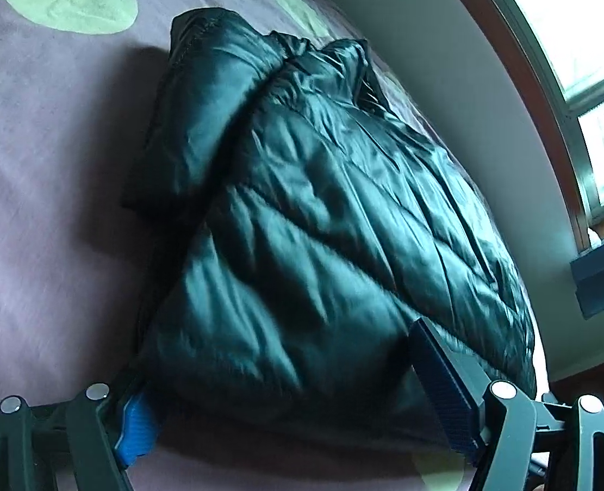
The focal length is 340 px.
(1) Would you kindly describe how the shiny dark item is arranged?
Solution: Lying down, partly folded over
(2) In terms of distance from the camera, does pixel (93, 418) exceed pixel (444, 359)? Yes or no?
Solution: No
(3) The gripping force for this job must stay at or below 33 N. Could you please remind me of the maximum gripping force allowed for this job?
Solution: The maximum gripping force allowed is 33 N.
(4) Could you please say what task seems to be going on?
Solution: Folding a jacket
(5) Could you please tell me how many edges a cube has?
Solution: A cube has 12 edges.
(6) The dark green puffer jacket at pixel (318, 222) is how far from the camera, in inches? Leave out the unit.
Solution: 4.0
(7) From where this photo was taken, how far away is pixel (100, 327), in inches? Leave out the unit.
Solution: 3.5
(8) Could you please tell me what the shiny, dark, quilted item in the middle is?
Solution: It is a dark green puffer jacket.
